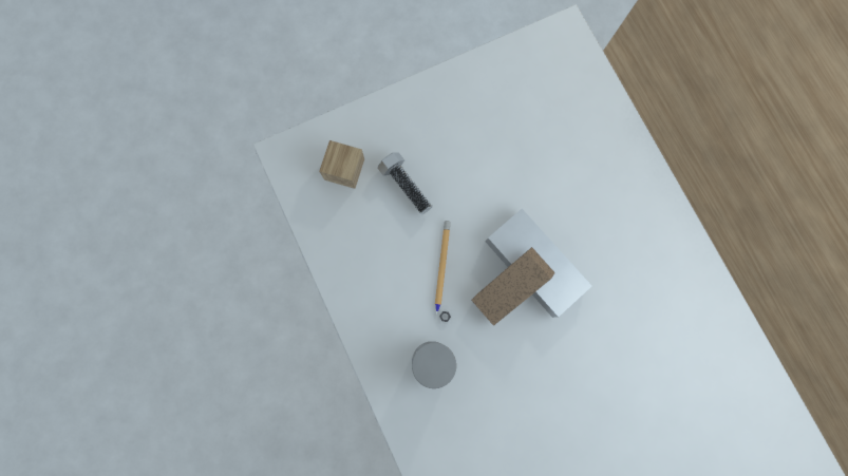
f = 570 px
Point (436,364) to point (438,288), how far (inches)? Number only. 4.6
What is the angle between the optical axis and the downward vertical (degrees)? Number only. 9
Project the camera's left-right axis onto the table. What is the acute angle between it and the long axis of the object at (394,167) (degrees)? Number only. 53
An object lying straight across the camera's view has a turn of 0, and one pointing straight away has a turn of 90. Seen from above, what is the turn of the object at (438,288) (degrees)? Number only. 83
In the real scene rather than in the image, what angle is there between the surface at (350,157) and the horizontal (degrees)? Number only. 0
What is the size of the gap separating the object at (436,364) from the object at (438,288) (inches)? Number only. 1.4
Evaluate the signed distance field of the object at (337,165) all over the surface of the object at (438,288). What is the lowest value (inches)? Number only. 5.0
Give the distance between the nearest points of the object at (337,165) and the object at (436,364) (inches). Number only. 8.8
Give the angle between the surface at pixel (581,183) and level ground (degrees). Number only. 0
